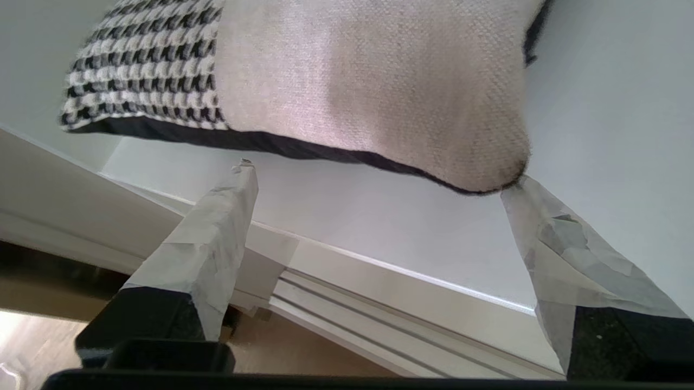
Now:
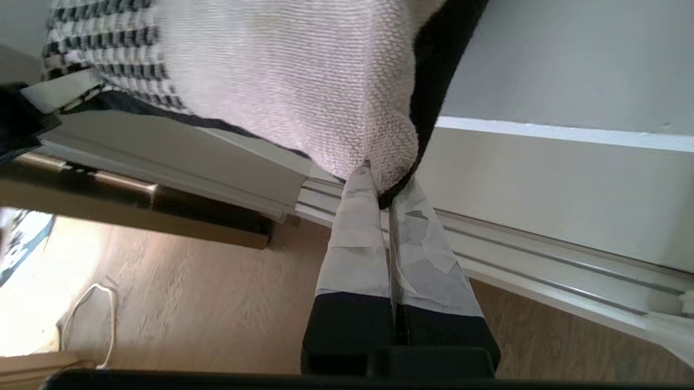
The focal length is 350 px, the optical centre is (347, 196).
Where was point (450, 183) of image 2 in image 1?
[447, 295]
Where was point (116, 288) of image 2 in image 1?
[28, 374]
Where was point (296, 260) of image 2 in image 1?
[262, 361]
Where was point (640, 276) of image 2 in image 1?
out of view
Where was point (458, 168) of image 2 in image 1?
hidden
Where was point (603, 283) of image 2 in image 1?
out of view
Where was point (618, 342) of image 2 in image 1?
out of view
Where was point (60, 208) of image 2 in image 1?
out of view
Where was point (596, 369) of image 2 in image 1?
out of view
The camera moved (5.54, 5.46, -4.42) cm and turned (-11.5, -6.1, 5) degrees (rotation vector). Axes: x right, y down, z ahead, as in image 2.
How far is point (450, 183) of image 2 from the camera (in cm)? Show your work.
Match in image 1: (447, 295)
Lens distortion: small
Without the rotation = (447, 295) rotated by (11.5, 6.1, -5) degrees = (490, 214)
Disparity in x = 490 − 450 = 40 px
Pixels from centre = 490 − 347 = 143 px
Depth = (focal length × move right − pixels from centre × move ahead) ÷ disparity = (350 × 5.54 − 143 × (-4.42)) ÷ 40 = (1939 − (-632.06)) ÷ 40 = 2571.06 ÷ 40 = 64.3 cm
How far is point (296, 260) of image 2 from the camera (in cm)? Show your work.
Match in image 1: (262, 361)
Lens distortion: small
Without the rotation = (262, 361) rotated by (11.5, 6.1, -5) degrees = (316, 284)
Disparity in y = 284 − 260 = 24 px
Pixels from centre = 284 − 196 = 88 px
Depth = (focal length × move down − pixels from centre × move ahead) ÷ disparity = (350 × 5.46 − 88 × (-4.42)) ÷ 24 = (1911 − (-388.96)) ÷ 24 = 2299.96 ÷ 24 = 95.8 cm
